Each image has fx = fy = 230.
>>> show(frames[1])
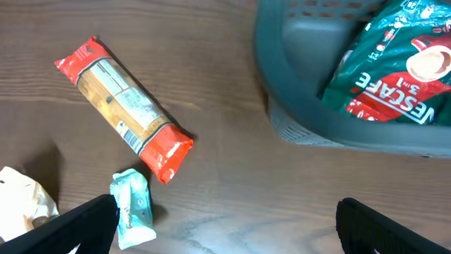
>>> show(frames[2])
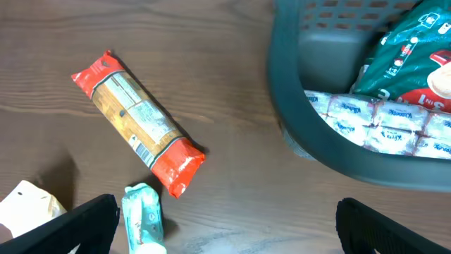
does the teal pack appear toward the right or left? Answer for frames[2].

left

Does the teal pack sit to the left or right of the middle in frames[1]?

right

